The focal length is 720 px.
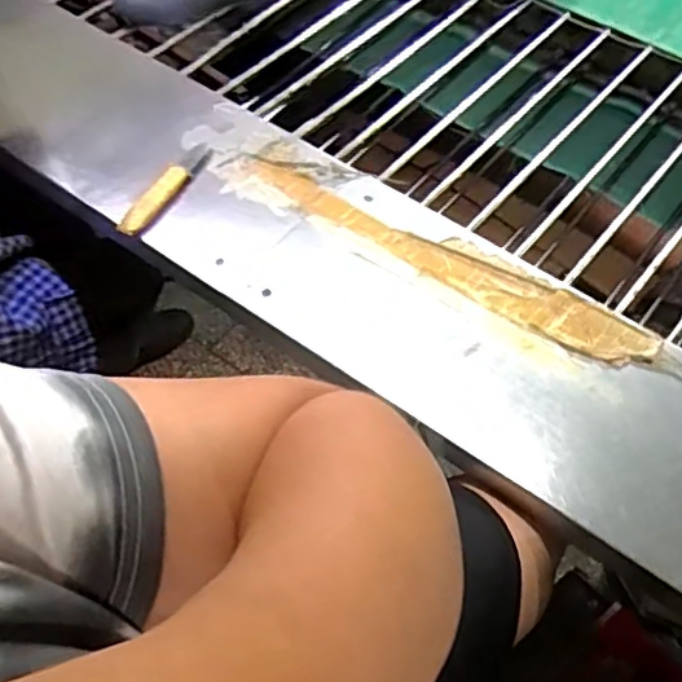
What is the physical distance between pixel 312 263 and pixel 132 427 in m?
0.61

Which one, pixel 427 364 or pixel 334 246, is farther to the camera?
pixel 334 246

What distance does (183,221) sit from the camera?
936mm

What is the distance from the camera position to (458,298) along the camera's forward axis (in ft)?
2.66

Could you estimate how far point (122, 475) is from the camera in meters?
0.26

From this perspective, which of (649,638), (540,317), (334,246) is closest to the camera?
(540,317)

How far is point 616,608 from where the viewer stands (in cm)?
105.8

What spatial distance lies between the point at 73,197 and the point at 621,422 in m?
0.70

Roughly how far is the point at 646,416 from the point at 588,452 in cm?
8.1

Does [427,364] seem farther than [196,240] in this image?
No

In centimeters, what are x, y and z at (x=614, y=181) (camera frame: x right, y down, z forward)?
(56.5, -32.3, 144.1)

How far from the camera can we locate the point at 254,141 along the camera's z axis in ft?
3.27

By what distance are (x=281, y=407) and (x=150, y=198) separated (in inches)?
27.37

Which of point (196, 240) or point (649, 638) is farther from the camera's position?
point (649, 638)

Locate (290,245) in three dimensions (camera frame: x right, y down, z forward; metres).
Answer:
(-0.052, -0.108, 0.883)

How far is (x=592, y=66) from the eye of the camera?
1590mm

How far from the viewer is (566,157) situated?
147.4 centimetres

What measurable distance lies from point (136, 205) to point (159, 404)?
2.246ft

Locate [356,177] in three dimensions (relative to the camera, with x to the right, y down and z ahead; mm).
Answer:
(27, -200, 933)

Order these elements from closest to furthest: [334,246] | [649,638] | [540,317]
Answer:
1. [540,317]
2. [334,246]
3. [649,638]

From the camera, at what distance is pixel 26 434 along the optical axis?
24.9 centimetres

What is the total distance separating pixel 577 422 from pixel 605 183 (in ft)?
2.91

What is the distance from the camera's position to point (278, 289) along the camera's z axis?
2.764 ft
